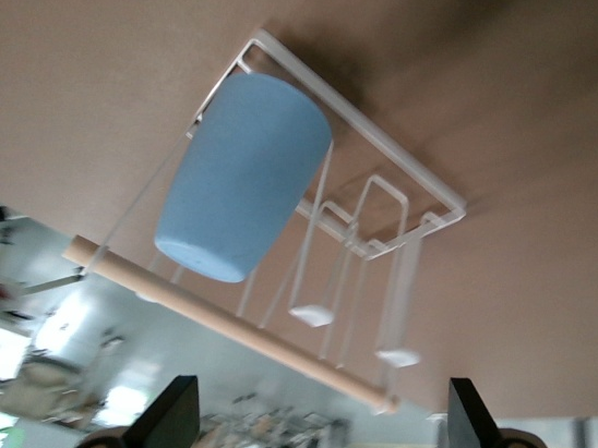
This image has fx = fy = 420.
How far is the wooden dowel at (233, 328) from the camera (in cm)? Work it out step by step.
Actual size: about 24.4 cm
Endpoints: (69, 245), (395, 410)
Apparent size = sqrt((395 - 69)^2 + (410 - 245)^2) = 365 px
Depth = focal length * actual size / apparent size = 420 * 24.4 / 365 = 28.1 cm
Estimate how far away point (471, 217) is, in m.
0.391
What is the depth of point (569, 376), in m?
0.633
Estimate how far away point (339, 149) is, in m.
0.358
